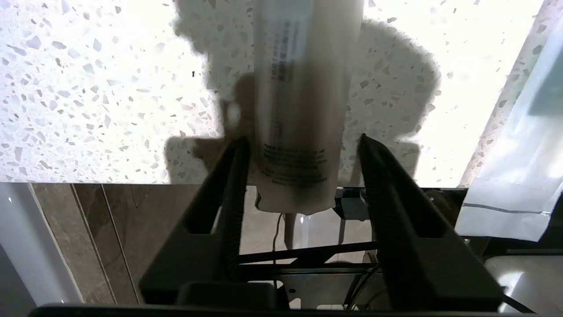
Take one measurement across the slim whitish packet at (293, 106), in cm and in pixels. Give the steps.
Physical size ≈ 3.8 cm
Opposite edges: (254, 105), (346, 108)
Size in the image = sqrt((346 - 254)^2 + (108 - 105)^2) = 92 px
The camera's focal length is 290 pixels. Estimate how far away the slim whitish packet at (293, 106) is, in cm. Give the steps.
Distance = focal length * physical size / size in the image = 290 * 3.8 / 92 = 12.0 cm
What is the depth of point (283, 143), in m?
0.121
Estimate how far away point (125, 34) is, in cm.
10.7
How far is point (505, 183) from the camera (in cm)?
12.6
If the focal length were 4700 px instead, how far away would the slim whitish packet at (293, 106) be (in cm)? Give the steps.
Distance = focal length * physical size / size in the image = 4700 * 3.8 / 92 = 194.1 cm
